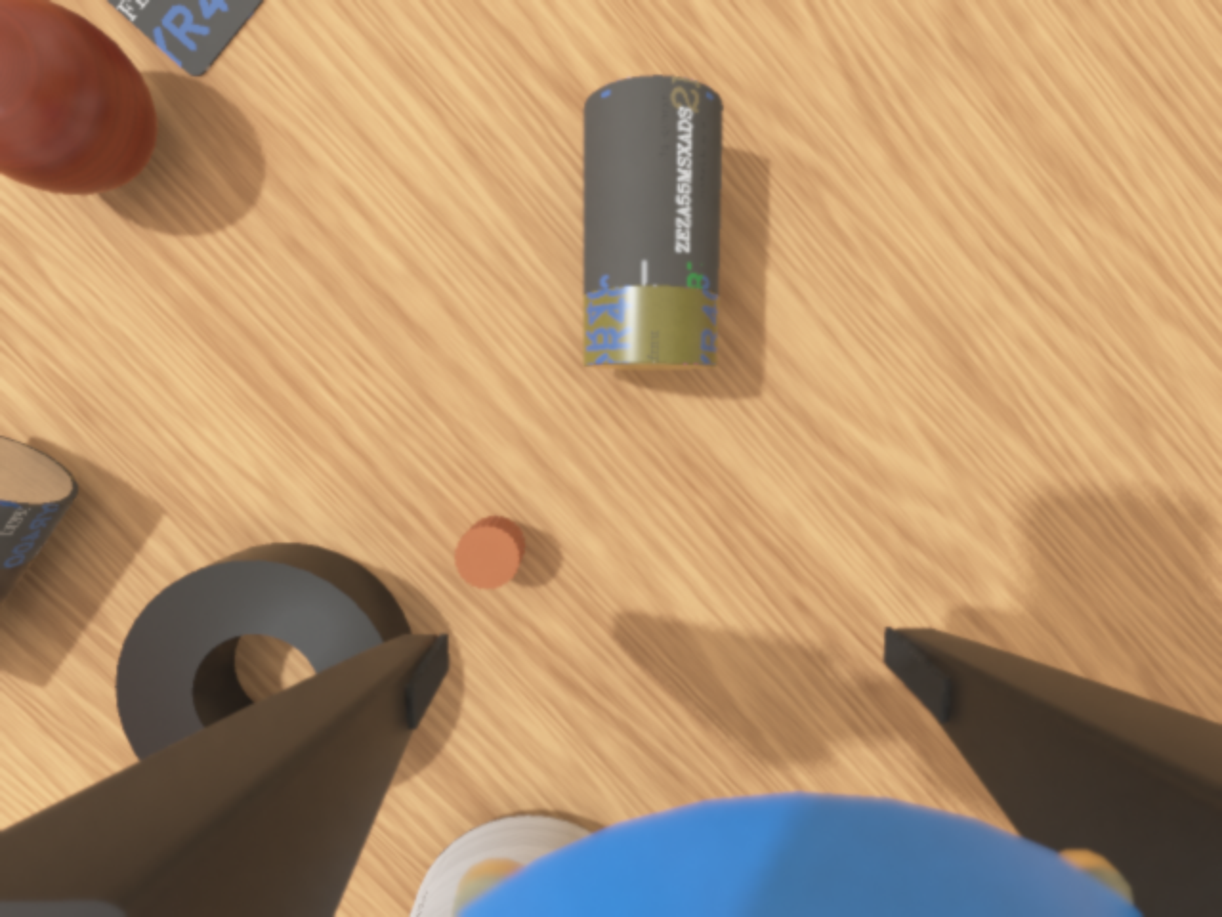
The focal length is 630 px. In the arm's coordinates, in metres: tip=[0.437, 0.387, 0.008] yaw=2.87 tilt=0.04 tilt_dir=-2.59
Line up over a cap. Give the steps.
Cap: pixel (489, 553)
Where the gripper would land: (642, 565)
Error right in the image ≈ -0.040 m
Error up in the image ≈ 0.007 m
Image right, in the arm's axes = (cos(yaw), sin(yaw)) = (cos(2.87), sin(2.87)) = (-0.963, 0.268)
Image up, in the arm's axes = (-sin(yaw), cos(yaw)) = (-0.268, -0.963)
Move = error right · image right + error up · image up = -0.040 · (-0.963, 0.268) + 0.007 · (-0.268, -0.963) = (0.037, -0.017) m
Target = tip + move = (0.437, 0.387) + (0.037, -0.017) = (0.474, 0.370) m
Distance to move = √(0.037² + (-0.017)²) = 0.041 m
Already lined up (within 0.02 m)? 0.041 ≥ 0.02, so no
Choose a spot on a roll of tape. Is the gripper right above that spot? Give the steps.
Roll of tape: pixel (226, 602)
Where the gripper would land: (642, 565)
Error right in the image ≈ -0.105 m
Error up in the image ≈ -0.002 m
Image right, in the arm's axes = (cos(yaw), sin(yaw)) = (cos(2.87), sin(2.87)) = (-0.963, 0.268)
Image up, in the arm's axes = (-sin(yaw), cos(yaw)) = (-0.268, -0.963)
Move = error right · image right + error up · image up = -0.105 · (-0.963, 0.268) + (-0.002) · (-0.268, -0.963) = (0.102, -0.026) m
Target = tip + move = (0.437, 0.387) + (0.102, -0.026) = (0.539, 0.361) m
Distance to move = √(0.102² + (-0.026)²) = 0.105 m
Lined up (within 0.02 m)? 0.105 ≥ 0.02, so no
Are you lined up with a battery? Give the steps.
Battery: pixel (652, 224)
Where the gripper would land: (642, 565)
Error right in the image ≈ 0.000 m
Error up in the image ≈ 0.084 m
Image right, in the arm's axes = (cos(yaw), sin(yaw)) = (cos(2.87), sin(2.87)) = (-0.963, 0.268)
Image up, in the arm's axes = (-sin(yaw), cos(yaw)) = (-0.268, -0.963)
Move = error right · image right + error up · image up = 0.000 · (-0.963, 0.268) + 0.084 · (-0.268, -0.963) = (-0.023, -0.081) m
Target = tip + move = (0.437, 0.387) + (-0.023, -0.081) = (0.414, 0.306) m
Distance to move = √((-0.023)² + (-0.081)²) = 0.084 m
Lined up (within 0.02 m)? 0.084 ≥ 0.02, so no
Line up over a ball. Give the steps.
Ball: pixel (69, 104)
Where the gripper would land: (642, 565)
Error right in the image ≈ -0.122 m
Error up in the image ≈ 0.109 m
Image right, in the arm's axes = (cos(yaw), sin(yaw)) = (cos(2.87), sin(2.87)) = (-0.963, 0.268)
Image up, in the arm's axes = (-sin(yaw), cos(yaw)) = (-0.268, -0.963)
Move = error right · image right + error up · image up = -0.122 · (-0.963, 0.268) + 0.109 · (-0.268, -0.963) = (0.088, -0.138) m
Target = tip + move = (0.437, 0.387) + (0.088, -0.138) = (0.525, 0.249) m
Distance to move = √(0.088² + (-0.138)²) = 0.164 m
Already lined up (within 0.02 m)? 0.164 ≥ 0.02, so no
